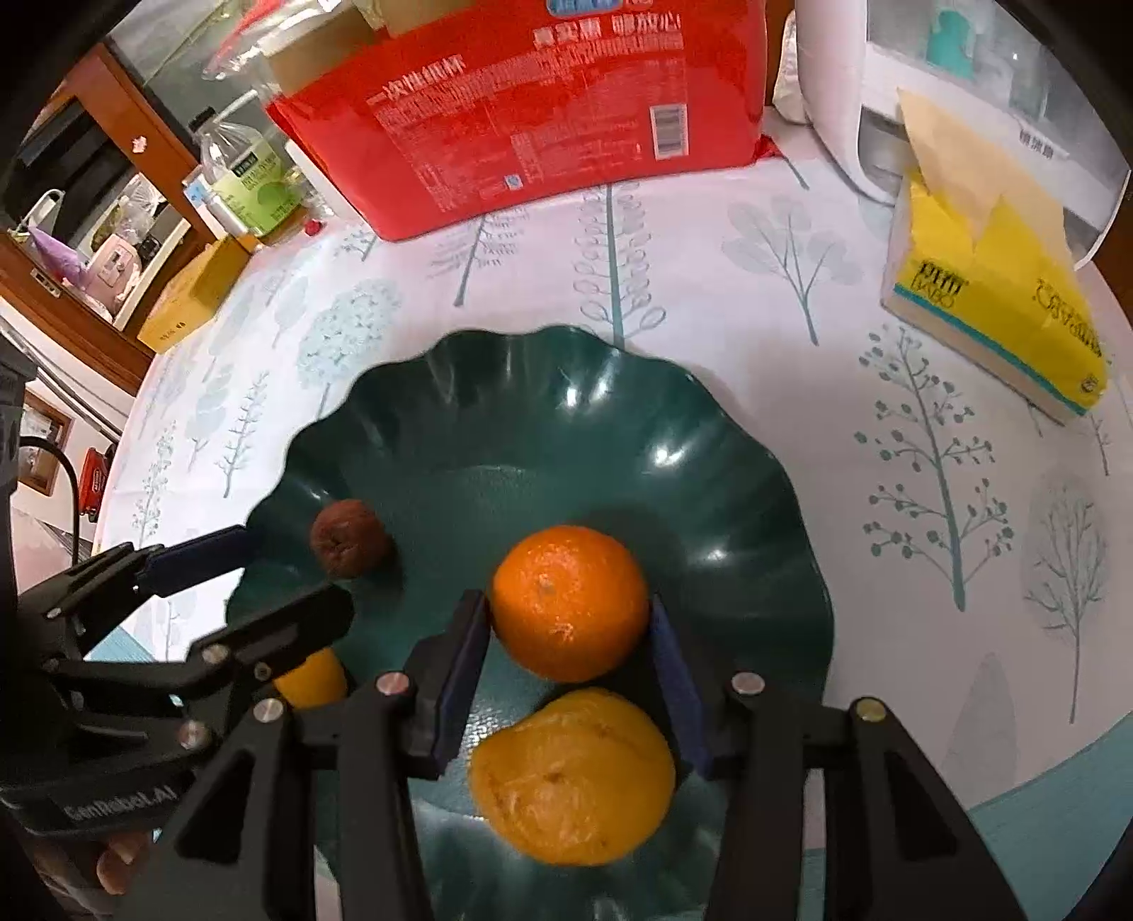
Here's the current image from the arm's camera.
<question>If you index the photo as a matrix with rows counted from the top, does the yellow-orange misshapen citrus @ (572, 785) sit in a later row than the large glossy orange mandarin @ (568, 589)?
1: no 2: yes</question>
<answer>2</answer>
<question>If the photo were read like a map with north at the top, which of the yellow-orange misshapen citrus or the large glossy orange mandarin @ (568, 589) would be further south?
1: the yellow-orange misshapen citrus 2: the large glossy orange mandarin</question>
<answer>1</answer>
